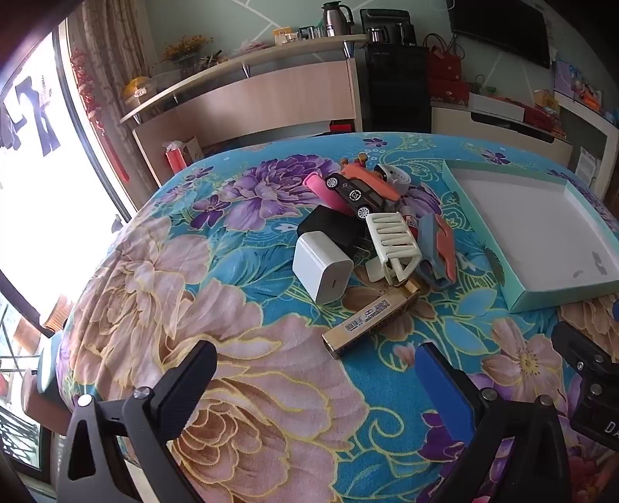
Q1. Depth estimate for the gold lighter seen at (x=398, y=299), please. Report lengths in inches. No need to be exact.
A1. The depth is 6 inches.

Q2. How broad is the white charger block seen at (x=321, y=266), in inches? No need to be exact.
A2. Roughly 2 inches.

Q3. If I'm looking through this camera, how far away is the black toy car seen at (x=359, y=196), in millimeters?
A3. Estimated at 194 millimeters.

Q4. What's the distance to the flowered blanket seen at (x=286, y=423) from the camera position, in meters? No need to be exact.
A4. Around 0.13 meters.

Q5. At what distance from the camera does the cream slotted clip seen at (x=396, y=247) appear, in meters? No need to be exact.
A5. The cream slotted clip seen at (x=396, y=247) sits about 0.16 meters away.

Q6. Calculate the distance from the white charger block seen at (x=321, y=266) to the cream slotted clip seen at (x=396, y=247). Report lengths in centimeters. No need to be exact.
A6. Looks like 5 centimeters.

